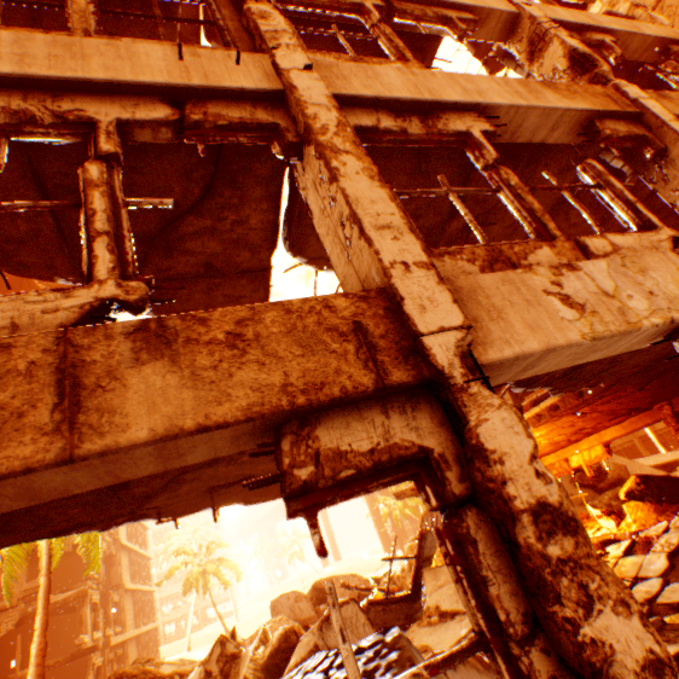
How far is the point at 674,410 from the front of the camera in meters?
10.1

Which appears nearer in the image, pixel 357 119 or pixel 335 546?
pixel 357 119

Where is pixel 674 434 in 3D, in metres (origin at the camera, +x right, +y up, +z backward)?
(8.44, -2.42, -10.00)

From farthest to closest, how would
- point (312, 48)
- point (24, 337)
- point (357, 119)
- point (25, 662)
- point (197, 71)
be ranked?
point (25, 662), point (312, 48), point (357, 119), point (197, 71), point (24, 337)

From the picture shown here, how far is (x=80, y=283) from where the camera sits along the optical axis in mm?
4898

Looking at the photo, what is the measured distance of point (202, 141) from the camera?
3195 millimetres

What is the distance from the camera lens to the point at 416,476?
2035 millimetres

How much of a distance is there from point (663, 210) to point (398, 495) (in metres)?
13.5

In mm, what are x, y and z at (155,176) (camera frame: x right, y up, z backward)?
(-1962, 1715, -4104)

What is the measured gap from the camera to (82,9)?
12.5 feet

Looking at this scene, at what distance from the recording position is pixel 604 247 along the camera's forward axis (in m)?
3.58

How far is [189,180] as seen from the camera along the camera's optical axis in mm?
4285

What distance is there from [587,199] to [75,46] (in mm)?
8559

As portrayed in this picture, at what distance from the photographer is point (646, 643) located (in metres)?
1.61

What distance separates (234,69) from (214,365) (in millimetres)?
3108

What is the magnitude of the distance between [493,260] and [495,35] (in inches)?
246

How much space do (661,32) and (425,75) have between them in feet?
25.9

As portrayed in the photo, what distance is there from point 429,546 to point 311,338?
7.11 m

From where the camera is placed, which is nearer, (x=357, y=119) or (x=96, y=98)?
(x=96, y=98)

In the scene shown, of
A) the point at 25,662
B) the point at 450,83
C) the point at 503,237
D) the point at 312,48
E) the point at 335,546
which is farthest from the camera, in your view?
the point at 335,546

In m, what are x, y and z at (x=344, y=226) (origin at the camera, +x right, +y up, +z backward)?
(0.04, 0.83, -2.89)

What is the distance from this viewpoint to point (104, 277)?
7.09 feet
